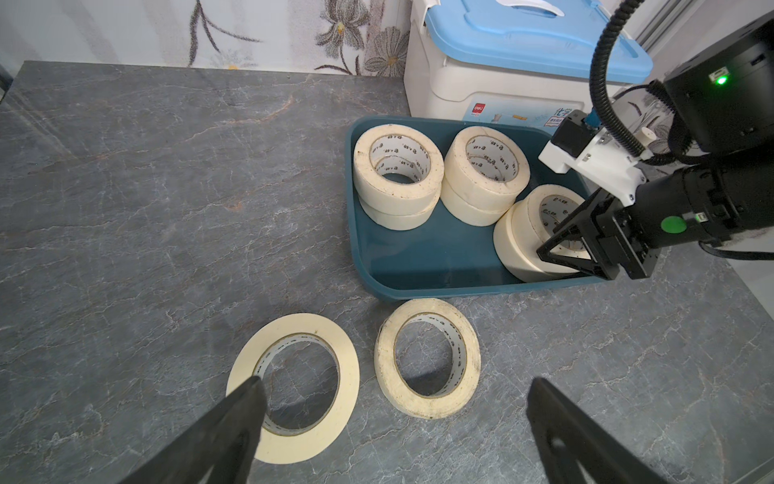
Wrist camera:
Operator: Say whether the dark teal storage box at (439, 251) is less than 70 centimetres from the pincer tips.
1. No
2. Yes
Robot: 2. Yes
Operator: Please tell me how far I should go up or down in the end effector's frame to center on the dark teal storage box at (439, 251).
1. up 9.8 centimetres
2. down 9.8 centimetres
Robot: 2. down 9.8 centimetres
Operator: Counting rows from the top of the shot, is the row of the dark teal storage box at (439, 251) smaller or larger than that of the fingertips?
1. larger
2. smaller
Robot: 2. smaller
